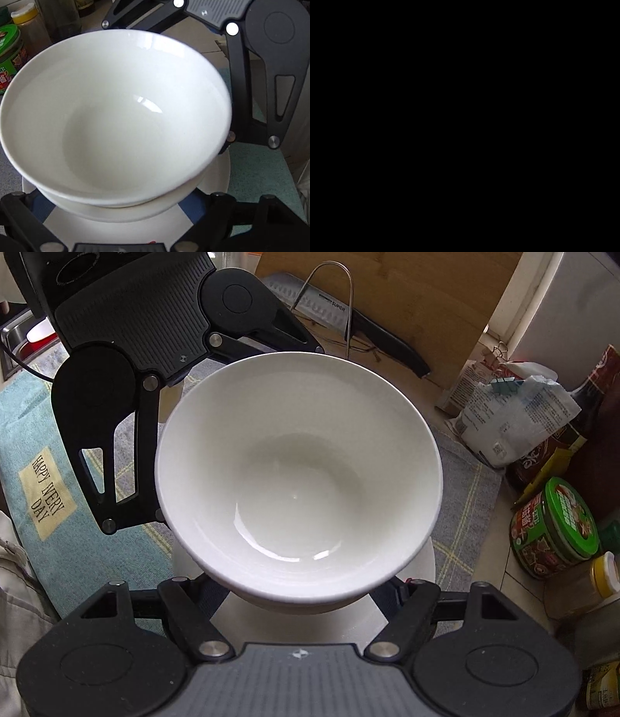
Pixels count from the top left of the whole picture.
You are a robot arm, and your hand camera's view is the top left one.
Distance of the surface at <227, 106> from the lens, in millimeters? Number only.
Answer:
100
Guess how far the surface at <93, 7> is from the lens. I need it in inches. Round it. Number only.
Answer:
18
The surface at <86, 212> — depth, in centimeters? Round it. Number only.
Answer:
9
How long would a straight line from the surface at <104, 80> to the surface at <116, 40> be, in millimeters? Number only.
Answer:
28
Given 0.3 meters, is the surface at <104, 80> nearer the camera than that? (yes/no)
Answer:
Yes.
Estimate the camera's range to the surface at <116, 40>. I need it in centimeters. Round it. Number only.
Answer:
14
